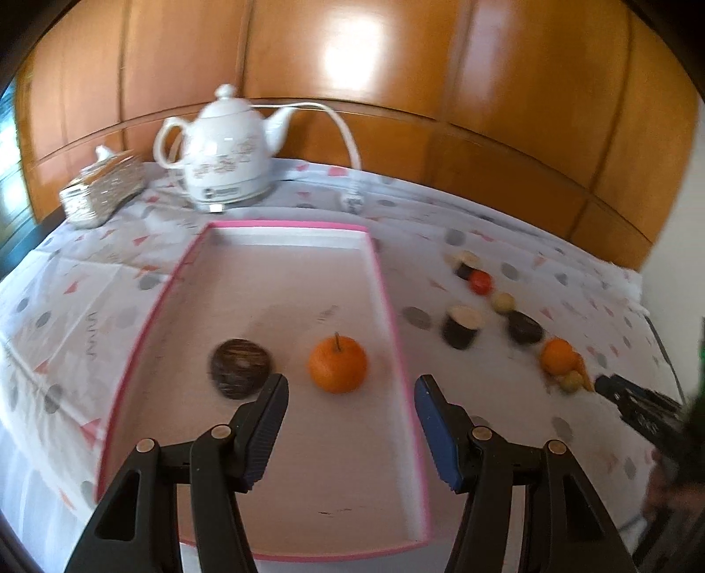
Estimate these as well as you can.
does the orange near x=337, y=364 exceed 3.5 inches in distance from the camera
(yes/no) -> Yes
does the white teapot near x=229, y=154 exceed 26 inches in distance from the camera
(yes/no) -> No
does the dark brown round fruit near x=240, y=368 exceed 8 inches in distance from the camera
(yes/no) -> No
does the shallow pink-rimmed tray near x=338, y=294 exceed 20 inches in distance from the camera
(yes/no) -> No
does the white cloth near x=507, y=247 exceed 7.8 inches in distance from the camera
(yes/no) -> Yes
does point x=288, y=449 exceed 14 inches in distance from the camera
(yes/no) -> No
Could you estimate how far point x=366, y=201 is from the camera, in inches? -> 17.0
